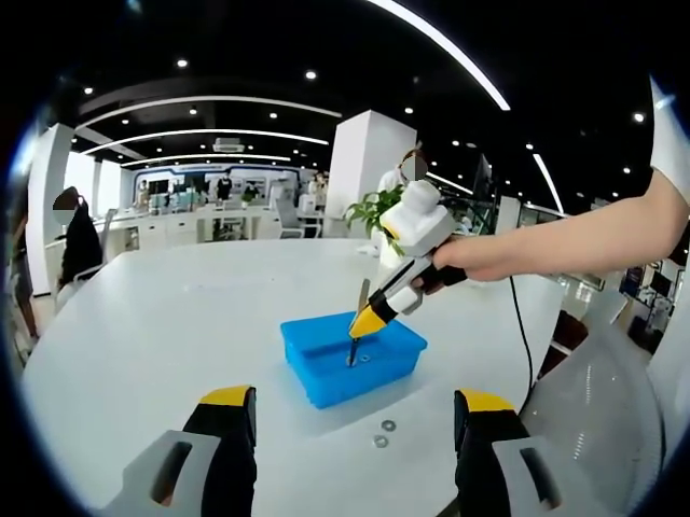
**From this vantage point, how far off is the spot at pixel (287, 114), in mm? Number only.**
3089

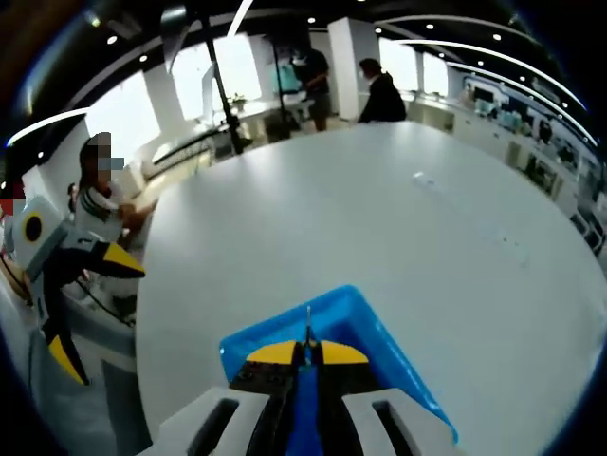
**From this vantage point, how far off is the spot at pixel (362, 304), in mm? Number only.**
147

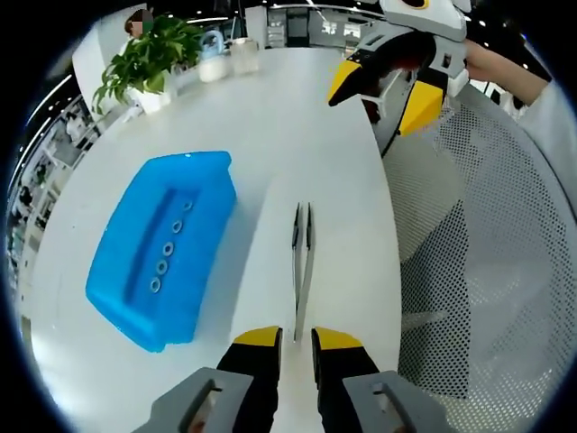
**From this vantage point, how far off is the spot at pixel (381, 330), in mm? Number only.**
131

